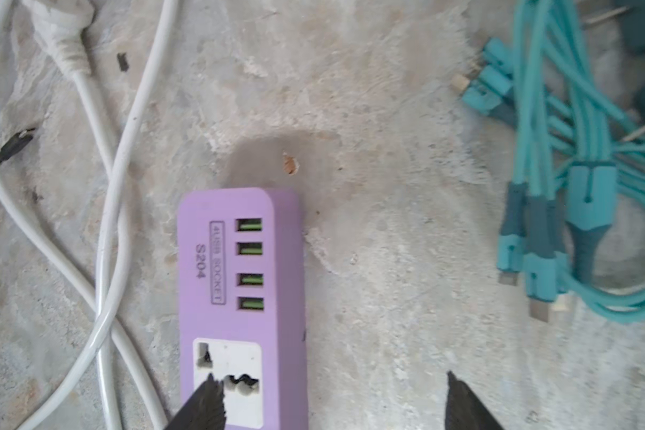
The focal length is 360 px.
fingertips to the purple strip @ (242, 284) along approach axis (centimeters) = 6.3
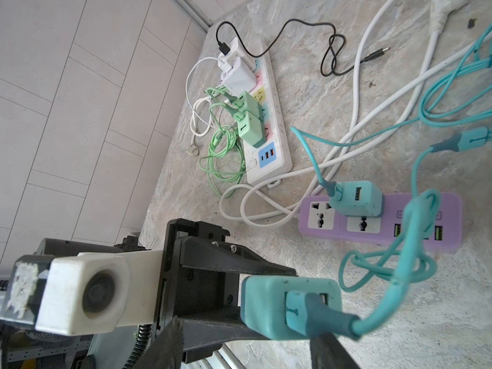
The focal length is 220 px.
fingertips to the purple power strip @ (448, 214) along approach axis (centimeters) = 10.9
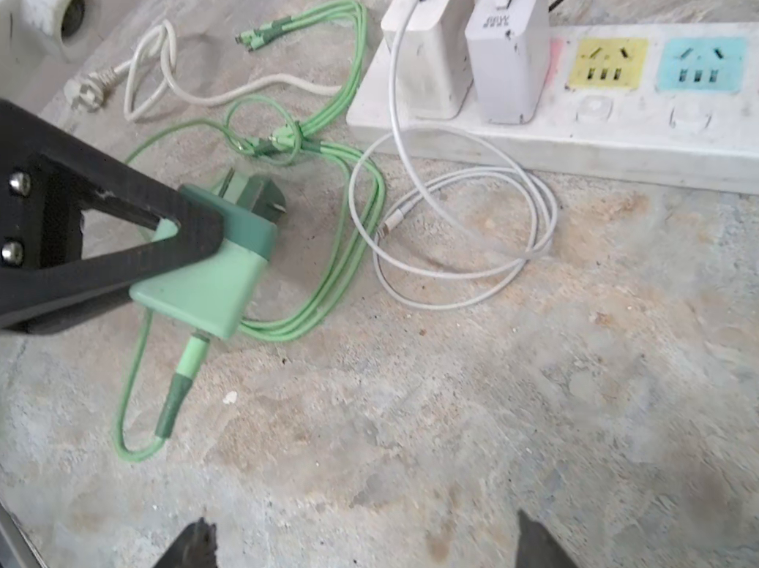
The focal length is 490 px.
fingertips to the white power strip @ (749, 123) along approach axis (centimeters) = 16.1
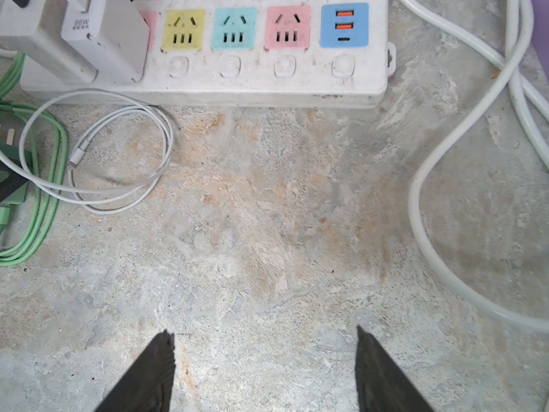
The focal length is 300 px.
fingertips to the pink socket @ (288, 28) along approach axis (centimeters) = 19.4
